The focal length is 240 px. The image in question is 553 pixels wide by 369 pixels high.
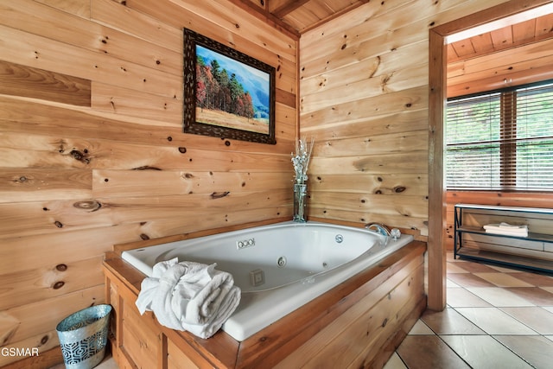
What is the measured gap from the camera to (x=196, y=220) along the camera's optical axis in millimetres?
1716

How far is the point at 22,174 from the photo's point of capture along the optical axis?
3.67 ft

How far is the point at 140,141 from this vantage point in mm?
1458

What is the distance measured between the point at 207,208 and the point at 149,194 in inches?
16.0

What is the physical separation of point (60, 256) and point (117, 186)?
1.40ft

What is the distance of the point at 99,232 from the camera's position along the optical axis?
1.32 m

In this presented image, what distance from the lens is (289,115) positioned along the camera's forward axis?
2385 mm

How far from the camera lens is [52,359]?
1.18m

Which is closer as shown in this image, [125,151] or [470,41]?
[125,151]

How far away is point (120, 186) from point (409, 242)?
1.86 meters

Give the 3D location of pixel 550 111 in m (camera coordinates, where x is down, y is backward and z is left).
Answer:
(-0.78, -2.59, -2.93)

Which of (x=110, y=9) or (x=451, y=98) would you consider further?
(x=451, y=98)

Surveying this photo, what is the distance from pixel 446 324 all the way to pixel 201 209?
5.86ft

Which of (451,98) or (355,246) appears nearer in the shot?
(355,246)

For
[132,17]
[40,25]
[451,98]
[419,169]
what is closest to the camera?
[40,25]

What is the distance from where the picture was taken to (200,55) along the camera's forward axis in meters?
1.70

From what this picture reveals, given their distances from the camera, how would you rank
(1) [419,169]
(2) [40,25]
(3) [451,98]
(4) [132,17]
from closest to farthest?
(2) [40,25]
(4) [132,17]
(1) [419,169]
(3) [451,98]

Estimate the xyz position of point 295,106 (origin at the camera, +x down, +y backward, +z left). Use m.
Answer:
(-0.78, -2.44, -0.19)

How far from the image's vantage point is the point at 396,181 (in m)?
1.86

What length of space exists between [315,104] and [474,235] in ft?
8.42

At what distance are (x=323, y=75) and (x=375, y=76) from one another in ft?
1.65

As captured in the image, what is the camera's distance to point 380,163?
1942mm

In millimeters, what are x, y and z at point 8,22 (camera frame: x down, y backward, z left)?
(-727, -1085, 1201)
